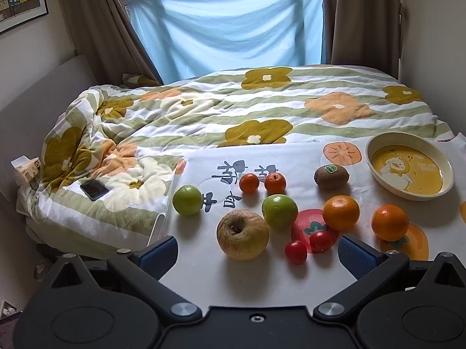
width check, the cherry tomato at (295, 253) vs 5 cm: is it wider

no

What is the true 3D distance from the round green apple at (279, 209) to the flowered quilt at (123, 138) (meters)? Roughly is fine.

0.97 m

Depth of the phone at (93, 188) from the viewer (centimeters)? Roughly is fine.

81 cm

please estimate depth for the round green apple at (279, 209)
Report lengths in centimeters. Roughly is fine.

37 cm

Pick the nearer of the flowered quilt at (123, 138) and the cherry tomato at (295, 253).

the cherry tomato

